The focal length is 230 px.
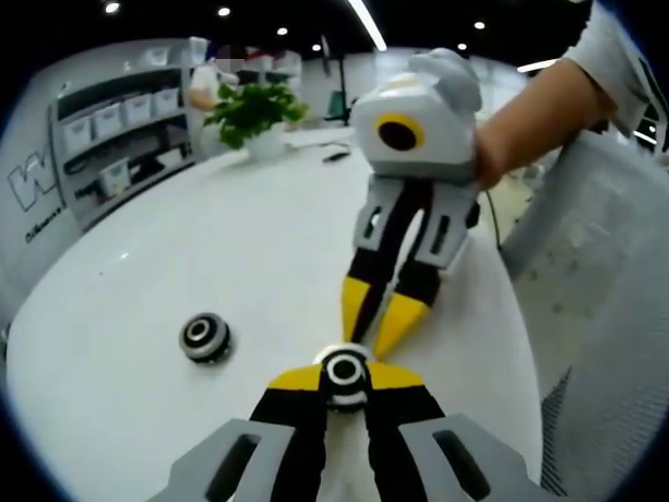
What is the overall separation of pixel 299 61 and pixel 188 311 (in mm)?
5220

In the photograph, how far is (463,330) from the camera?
0.15 metres

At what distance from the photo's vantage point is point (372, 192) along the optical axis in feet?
0.55

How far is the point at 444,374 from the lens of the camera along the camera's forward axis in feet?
0.41

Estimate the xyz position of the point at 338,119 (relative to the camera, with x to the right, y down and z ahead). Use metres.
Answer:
(0.032, -1.161, 1.815)

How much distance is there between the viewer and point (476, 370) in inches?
4.73

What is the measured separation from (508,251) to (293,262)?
0.823ft

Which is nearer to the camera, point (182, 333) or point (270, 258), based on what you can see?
point (182, 333)

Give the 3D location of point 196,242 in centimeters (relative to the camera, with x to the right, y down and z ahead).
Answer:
(-20.2, -1.3, 29.8)

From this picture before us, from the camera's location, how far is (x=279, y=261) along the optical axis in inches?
9.50

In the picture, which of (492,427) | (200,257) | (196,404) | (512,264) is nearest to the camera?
(492,427)

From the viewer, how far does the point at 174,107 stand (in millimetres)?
1504

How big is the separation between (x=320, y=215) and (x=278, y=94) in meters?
0.58

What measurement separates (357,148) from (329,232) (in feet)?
1.96

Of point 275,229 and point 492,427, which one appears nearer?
point 492,427

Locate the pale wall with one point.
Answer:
(32, 186)

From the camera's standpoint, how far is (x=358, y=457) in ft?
0.29

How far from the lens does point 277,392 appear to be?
0.08m
